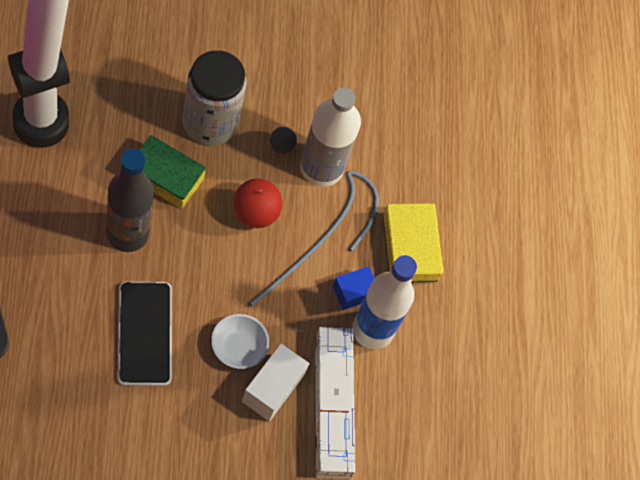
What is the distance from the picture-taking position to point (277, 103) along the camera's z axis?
2.258m

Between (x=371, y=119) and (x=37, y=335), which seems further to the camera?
(x=371, y=119)

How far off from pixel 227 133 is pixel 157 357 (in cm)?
34.7

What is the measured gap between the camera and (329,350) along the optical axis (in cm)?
207.3

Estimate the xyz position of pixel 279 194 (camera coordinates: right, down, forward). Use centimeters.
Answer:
(-5.7, -6.4, 214.2)

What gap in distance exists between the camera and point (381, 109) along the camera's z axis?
7.478ft

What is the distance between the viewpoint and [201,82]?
2.088 metres

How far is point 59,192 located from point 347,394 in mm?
498

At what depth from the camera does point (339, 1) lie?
234.5 centimetres

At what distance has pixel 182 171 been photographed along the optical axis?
7.057 feet

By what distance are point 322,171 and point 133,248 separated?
28.9 centimetres

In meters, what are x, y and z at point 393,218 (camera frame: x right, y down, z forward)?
(0.105, -0.031, 2.170)

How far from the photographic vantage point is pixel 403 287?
195.4 cm

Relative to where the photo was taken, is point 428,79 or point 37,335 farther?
point 428,79

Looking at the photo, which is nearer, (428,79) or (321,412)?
(321,412)

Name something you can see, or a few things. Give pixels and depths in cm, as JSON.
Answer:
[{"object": "sponge", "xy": [414, 238], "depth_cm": 216.3}, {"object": "bottle", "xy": [129, 204], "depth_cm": 199.4}]

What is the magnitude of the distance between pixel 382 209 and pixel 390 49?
270 millimetres

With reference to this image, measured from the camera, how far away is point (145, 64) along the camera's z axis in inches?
88.65
